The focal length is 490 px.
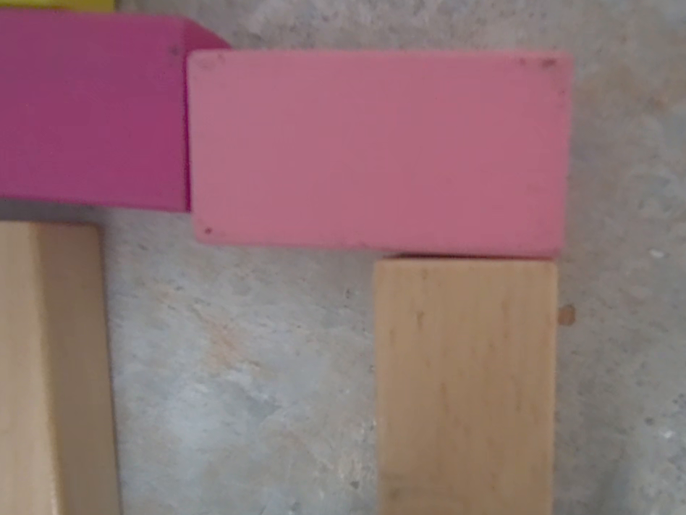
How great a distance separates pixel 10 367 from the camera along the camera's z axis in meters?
0.108

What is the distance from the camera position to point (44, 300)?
106mm

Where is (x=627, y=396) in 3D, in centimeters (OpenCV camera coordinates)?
(5.4, 2.5, 8.2)

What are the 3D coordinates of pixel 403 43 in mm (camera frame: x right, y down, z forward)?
(12, -36, 91)

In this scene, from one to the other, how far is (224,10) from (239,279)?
48 mm

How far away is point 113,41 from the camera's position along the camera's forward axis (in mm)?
94

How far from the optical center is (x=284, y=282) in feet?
0.338

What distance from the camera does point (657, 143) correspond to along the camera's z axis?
77 mm

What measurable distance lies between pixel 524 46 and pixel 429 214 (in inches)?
1.40

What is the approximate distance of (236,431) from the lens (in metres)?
0.109

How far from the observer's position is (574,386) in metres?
0.085

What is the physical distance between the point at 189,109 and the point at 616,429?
93 mm

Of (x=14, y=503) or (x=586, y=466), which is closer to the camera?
(x=586, y=466)

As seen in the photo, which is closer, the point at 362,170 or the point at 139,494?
the point at 362,170

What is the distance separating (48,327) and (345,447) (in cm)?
5.9

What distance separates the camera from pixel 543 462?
73 millimetres

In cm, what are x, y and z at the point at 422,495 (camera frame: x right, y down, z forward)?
(1.4, 3.7, 7.9)

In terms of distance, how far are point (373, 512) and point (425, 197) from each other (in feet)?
0.208

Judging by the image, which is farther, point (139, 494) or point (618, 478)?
point (139, 494)

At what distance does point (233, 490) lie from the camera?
4.36 inches
